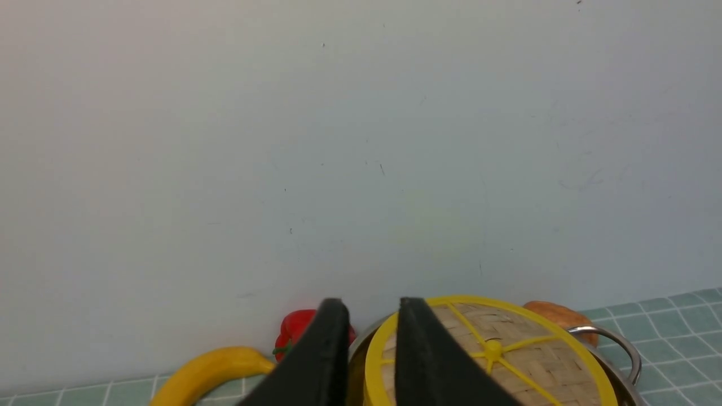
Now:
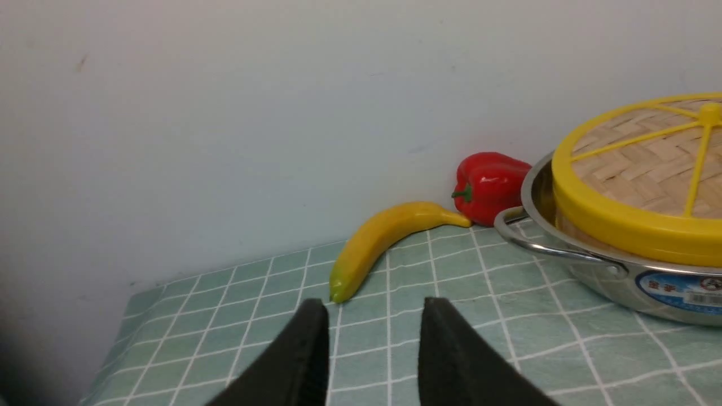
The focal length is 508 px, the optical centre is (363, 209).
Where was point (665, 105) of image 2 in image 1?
[463, 315]
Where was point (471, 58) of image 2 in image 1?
[311, 224]
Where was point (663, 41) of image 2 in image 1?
[471, 236]
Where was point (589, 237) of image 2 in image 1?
out of view
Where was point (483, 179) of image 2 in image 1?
hidden
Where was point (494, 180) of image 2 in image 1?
hidden
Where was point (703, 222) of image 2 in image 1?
out of view
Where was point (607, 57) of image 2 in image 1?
[426, 241]
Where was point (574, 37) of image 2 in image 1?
[402, 222]
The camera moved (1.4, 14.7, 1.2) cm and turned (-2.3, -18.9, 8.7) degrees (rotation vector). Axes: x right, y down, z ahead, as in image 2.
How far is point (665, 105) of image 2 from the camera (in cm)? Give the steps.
Match in image 1: (463, 315)
Lens distortion: small
Without the rotation = (463, 315) rotated by (2.3, 18.9, -8.7) degrees = (671, 275)
Parallax in y = 275 − 105 = 170 px
Pixels from centre = 275 − 209 = 66 px
Depth = (focal length × move down − pixels from centre × move ahead) ÷ parallax = (508 × 14.7 − 66 × 1.2) ÷ 170 = (7467.6 − 79.2) ÷ 170 = 7388.4 ÷ 170 = 43.5 cm
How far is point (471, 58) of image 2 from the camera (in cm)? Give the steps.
Match in image 1: (311, 224)
Lens distortion: small
Without the rotation = (311, 224) rotated by (2.3, 18.9, -8.7) degrees = (482, 198)
Parallax in y = 198 − 58 = 140 px
Pixels from centre = 198 − 209 = -11 px
Depth = (focal length × move down − pixels from centre × move ahead) ÷ parallax = (508 × 14.7 − (-11) × 1.2) ÷ 140 = (7467.6 − (-13.2)) ÷ 140 = 7480.8 ÷ 140 = 53.4 cm
